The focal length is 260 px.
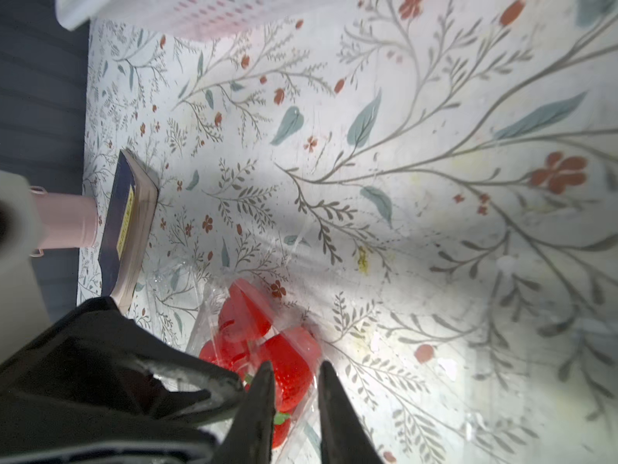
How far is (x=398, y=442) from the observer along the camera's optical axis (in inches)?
5.68

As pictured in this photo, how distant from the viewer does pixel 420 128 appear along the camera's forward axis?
0.138 metres

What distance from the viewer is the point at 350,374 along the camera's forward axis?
16.1 centimetres

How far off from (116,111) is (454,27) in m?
0.474

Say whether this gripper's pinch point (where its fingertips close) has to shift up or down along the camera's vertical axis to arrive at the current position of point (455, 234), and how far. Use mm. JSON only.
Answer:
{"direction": "up", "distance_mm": 48}

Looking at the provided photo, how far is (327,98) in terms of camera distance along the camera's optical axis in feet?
0.562

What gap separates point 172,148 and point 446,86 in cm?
27.7

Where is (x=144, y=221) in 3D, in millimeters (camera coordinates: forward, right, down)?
(315, -206, -12)

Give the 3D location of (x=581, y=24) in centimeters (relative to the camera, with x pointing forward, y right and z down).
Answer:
(10.4, 10.6, -7.5)

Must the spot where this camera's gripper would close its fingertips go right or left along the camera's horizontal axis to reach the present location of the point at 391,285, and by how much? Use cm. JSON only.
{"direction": "right", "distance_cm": 4.9}

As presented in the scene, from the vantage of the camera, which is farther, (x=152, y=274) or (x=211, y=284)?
(x=152, y=274)

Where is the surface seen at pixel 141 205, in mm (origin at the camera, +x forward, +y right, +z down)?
(303, -202, -30)

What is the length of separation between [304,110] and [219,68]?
11.8 centimetres

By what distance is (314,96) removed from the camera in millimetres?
177

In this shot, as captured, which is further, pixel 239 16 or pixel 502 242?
pixel 239 16

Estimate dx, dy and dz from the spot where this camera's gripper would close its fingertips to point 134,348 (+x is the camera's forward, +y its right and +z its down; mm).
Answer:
(15, -73, -1)

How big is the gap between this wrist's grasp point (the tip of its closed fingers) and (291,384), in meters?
0.057

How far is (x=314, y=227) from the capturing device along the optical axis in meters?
0.177

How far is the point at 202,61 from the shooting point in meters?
0.257

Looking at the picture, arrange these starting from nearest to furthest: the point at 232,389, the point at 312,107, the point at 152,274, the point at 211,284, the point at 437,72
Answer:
the point at 232,389, the point at 437,72, the point at 312,107, the point at 211,284, the point at 152,274

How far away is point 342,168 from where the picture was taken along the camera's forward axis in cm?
16.5

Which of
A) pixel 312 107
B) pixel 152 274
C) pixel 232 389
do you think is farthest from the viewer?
pixel 152 274

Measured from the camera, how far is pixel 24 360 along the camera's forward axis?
10.0 centimetres

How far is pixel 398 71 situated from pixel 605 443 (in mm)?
171

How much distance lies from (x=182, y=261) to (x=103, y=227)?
0.860ft

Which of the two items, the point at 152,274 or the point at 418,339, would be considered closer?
the point at 418,339

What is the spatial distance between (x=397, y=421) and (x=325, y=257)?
92mm
